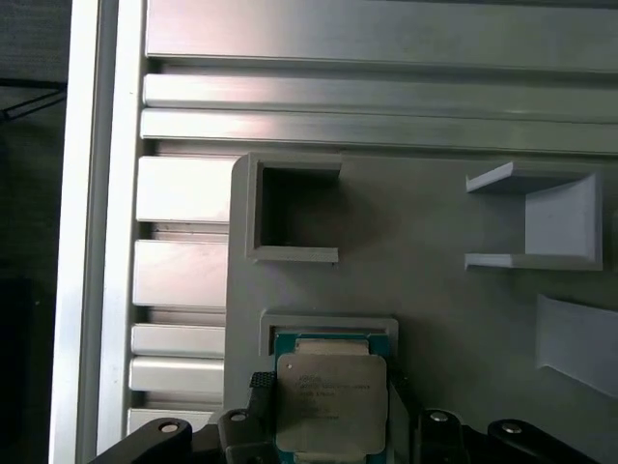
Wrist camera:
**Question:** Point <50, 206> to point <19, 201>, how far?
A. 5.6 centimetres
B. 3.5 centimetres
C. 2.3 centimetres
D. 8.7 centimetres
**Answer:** D

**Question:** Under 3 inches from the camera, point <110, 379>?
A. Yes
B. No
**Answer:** B

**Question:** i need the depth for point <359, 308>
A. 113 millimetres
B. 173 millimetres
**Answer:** B

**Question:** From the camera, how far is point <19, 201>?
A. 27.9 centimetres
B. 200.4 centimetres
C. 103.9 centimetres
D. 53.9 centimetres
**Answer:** C

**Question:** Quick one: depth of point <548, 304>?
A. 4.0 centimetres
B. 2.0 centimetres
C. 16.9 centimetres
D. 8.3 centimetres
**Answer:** C

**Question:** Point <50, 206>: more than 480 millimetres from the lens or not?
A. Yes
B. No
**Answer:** A

